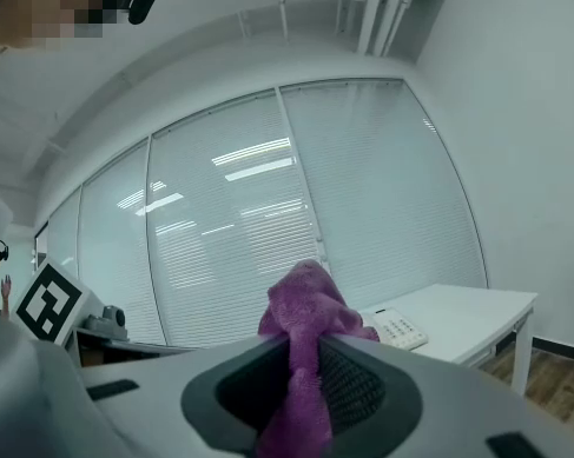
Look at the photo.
Query: Is the surface at (371, 211) more than 20 inches from where the picture was taken?
1) No
2) Yes
Result: 2) Yes
Query: Let me know the depth of the surface at (274, 80).
1) 113.3 inches
2) 71.7 inches
3) 45.3 inches
Result: 3) 45.3 inches
Query: Which is farther away in this picture, the surface at (261, 310) or the surface at (238, 83)?
1) the surface at (238, 83)
2) the surface at (261, 310)
Result: 1) the surface at (238, 83)
Query: How far does the camera sit from the surface at (460, 223)?
1) 32.8 inches
2) 19.3 inches
3) 55.9 inches
4) 11.3 inches
Result: 1) 32.8 inches
Query: If you stretched a string from the surface at (315, 240) straight to the surface at (417, 253), how long would it be?
1) 43.1 inches
2) 23.6 inches
3) 12.9 inches
Result: 2) 23.6 inches
